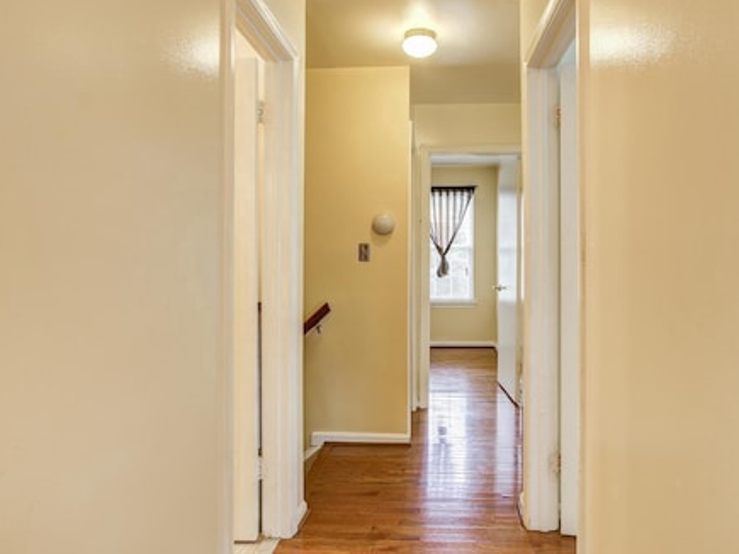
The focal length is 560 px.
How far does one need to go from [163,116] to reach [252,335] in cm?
134

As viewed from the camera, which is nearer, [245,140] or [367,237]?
[245,140]

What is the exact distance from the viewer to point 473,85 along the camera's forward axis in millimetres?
4016

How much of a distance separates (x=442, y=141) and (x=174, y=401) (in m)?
3.64

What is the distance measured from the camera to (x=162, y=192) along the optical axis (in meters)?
1.24

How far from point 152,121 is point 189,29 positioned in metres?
0.32

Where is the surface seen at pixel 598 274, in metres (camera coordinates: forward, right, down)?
(1.42, 0.59, -0.01)

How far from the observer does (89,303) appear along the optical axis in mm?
975

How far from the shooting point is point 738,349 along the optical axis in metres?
0.77

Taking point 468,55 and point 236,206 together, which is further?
point 468,55

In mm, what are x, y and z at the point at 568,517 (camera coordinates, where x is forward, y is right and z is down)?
(2469, 883, 1064)

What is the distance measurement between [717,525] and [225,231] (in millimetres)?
1313

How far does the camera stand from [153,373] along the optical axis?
1.21 metres

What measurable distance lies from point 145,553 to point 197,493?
0.89 ft

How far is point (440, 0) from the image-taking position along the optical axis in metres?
2.66

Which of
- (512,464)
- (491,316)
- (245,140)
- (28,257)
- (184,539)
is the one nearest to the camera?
(28,257)

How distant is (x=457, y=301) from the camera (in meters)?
8.29

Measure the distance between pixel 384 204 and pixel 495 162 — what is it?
14.3 feet

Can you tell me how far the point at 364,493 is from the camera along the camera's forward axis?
2960mm

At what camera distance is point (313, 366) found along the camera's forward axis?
12.5ft

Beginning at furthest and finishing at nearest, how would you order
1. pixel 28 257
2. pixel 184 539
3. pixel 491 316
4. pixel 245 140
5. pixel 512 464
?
pixel 491 316 > pixel 512 464 > pixel 245 140 > pixel 184 539 > pixel 28 257

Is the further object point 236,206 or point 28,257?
point 236,206

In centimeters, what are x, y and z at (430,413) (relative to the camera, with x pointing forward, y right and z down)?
(453, 50, 110)
